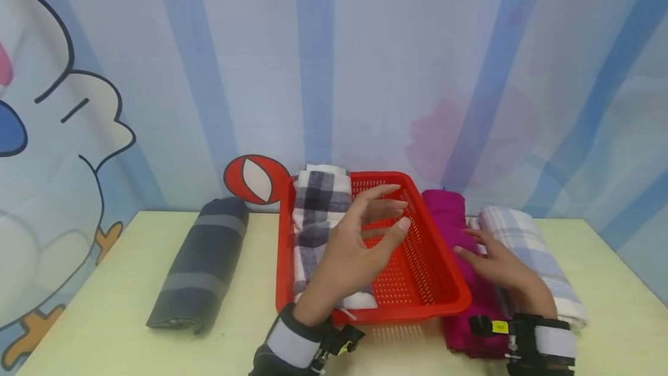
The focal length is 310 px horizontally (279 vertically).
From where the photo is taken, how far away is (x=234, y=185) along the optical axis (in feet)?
2.175

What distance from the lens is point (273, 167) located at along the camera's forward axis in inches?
25.32

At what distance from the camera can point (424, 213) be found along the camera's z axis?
22.23 inches

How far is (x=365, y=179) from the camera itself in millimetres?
631

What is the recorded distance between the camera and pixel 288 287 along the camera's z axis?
427 mm

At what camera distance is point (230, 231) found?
0.607 m

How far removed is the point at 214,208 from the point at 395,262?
38.7 cm

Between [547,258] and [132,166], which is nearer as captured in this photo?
[547,258]

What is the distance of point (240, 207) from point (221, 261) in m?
0.161

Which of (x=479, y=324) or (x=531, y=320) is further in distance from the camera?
(x=479, y=324)

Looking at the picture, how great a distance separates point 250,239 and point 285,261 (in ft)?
0.753

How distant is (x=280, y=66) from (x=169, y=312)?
461 millimetres

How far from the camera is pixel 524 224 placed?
0.606m

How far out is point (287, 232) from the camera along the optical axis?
521mm

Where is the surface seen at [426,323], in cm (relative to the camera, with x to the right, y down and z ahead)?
(14.8, 24.0, 49.6)

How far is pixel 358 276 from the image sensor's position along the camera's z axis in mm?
303

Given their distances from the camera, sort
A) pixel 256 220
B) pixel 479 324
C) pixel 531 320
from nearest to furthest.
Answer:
pixel 531 320 → pixel 479 324 → pixel 256 220

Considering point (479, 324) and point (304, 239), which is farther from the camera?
point (304, 239)

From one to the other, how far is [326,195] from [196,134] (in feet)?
0.902

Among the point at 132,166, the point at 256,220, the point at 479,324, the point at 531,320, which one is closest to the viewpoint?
the point at 531,320

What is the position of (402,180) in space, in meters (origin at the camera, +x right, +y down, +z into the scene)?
(0.137, -0.016, 0.637)

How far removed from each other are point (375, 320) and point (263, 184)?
398 millimetres

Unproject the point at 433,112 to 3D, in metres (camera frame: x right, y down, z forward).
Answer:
(0.176, -0.146, 0.563)
